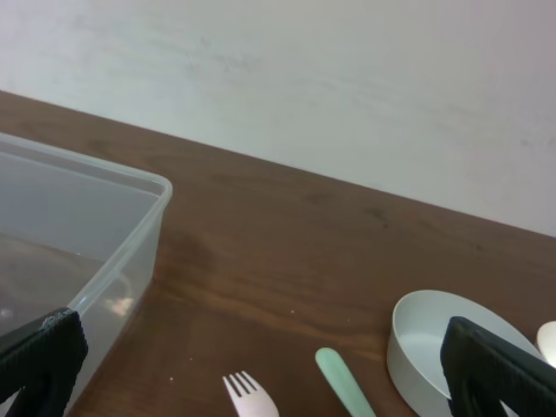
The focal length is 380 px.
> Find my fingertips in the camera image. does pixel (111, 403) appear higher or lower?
lower
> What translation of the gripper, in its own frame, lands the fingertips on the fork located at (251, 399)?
left: 4mm, down: 154mm, forward: 106mm
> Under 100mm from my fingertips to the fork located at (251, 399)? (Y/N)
N
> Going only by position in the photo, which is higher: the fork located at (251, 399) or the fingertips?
the fingertips
